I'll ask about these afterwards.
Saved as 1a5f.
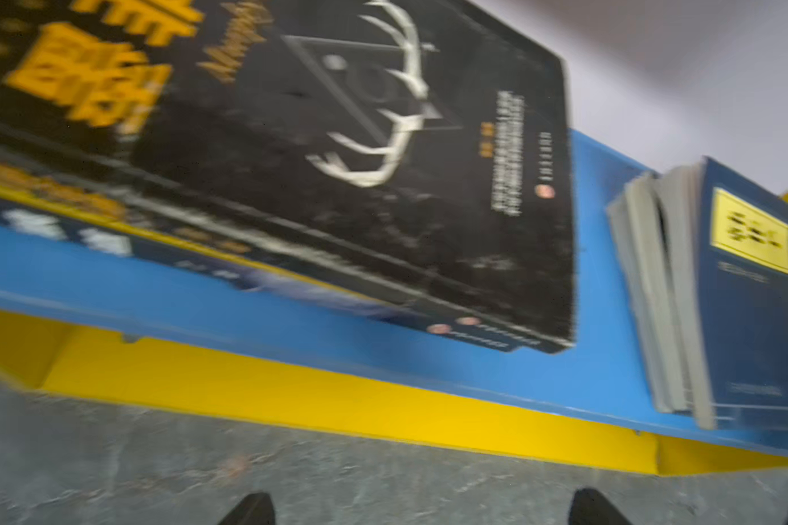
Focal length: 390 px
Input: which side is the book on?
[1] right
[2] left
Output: 1
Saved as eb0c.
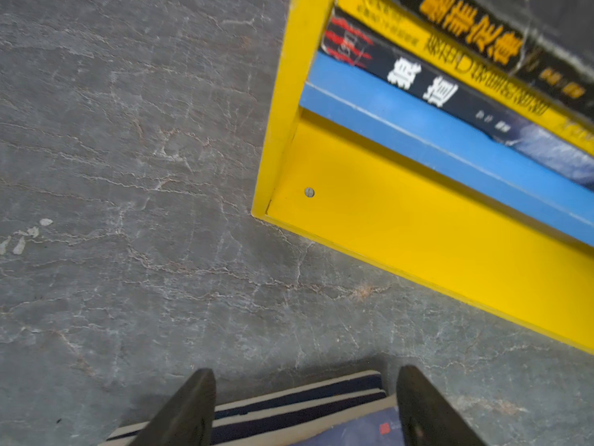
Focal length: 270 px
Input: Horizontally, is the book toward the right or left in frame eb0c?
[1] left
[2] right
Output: 2
